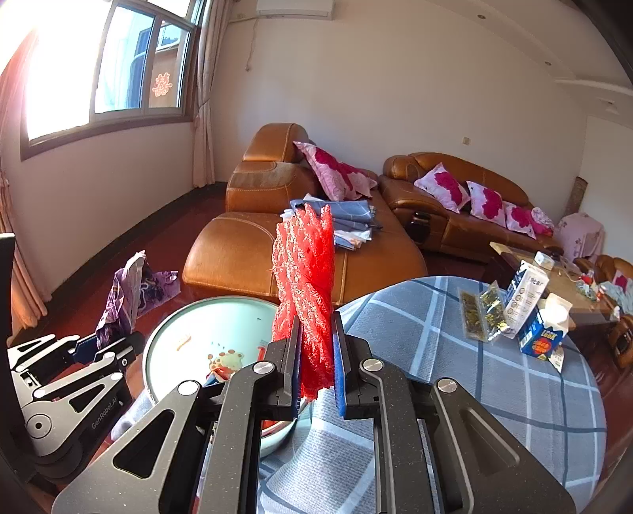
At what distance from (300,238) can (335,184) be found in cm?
137.1

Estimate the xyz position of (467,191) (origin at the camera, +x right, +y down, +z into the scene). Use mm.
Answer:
(1576, -702, 2081)

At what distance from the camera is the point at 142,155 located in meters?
1.427

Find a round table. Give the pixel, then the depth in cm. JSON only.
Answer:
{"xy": [494, 395], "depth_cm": 22.4}

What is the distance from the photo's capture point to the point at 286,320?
120 millimetres

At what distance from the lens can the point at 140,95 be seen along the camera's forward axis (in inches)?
46.95

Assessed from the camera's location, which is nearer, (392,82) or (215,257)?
(215,257)

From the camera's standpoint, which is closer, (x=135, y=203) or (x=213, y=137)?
(x=135, y=203)

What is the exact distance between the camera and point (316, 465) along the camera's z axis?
161mm

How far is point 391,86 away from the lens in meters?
2.021

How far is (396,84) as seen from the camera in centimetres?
200.3

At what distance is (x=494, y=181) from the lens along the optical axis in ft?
6.860

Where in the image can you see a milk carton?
[542, 336]

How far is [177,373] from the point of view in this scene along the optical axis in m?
0.296

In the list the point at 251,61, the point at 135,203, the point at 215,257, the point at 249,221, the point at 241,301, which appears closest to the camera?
the point at 241,301

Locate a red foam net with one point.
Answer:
(304, 276)

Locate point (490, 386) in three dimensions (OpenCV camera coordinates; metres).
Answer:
(0.246, 0.177, 0.238)

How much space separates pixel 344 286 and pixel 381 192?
1497mm

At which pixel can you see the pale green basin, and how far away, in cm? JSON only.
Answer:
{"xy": [190, 327], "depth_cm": 32.6}

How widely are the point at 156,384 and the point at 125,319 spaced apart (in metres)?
0.132

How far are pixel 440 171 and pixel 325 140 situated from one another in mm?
1227
